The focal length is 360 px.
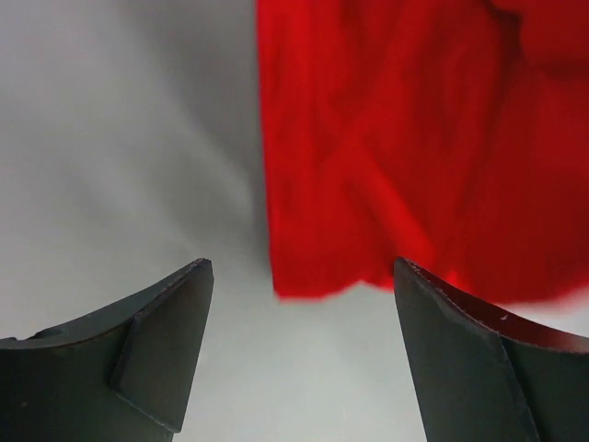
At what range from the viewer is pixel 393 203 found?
176 millimetres

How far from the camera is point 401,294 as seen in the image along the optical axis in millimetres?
137

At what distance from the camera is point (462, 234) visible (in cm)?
18.6

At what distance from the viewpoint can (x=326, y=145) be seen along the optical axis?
0.169m

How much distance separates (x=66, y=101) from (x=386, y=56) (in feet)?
0.460

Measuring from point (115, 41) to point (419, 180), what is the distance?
0.149m

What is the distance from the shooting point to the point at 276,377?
0.626 feet

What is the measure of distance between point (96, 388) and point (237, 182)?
0.112m

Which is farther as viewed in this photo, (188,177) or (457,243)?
(457,243)

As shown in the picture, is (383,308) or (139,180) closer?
(139,180)

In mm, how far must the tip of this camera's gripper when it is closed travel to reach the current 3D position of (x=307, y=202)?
35

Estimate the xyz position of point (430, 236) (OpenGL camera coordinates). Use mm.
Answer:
(67, -7, -184)

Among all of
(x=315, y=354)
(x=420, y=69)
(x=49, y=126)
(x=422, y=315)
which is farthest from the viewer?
(x=315, y=354)

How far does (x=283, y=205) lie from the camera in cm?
16.8

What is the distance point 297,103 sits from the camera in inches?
6.36

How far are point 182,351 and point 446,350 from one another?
0.079 metres

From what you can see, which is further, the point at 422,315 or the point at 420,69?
the point at 420,69

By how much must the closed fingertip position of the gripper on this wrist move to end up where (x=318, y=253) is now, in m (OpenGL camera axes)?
(0.009, 0.004, -0.026)

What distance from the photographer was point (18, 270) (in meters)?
0.157

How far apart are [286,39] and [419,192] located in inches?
3.73

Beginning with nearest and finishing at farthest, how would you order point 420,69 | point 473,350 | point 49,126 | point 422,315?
point 473,350 → point 422,315 → point 49,126 → point 420,69

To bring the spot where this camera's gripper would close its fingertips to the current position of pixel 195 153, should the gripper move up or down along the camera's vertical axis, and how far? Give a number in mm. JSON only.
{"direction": "up", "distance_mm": 50}

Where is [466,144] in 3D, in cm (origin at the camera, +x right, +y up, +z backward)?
(8.3, 3.8, -17.7)

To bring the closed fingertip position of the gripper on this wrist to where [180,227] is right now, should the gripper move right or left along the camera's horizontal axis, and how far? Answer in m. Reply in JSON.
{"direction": "left", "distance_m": 0.056}

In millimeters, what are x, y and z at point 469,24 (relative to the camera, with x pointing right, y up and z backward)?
(80, 93, -167)

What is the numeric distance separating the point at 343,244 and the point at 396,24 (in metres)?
0.104

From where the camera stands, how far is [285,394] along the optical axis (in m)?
0.194
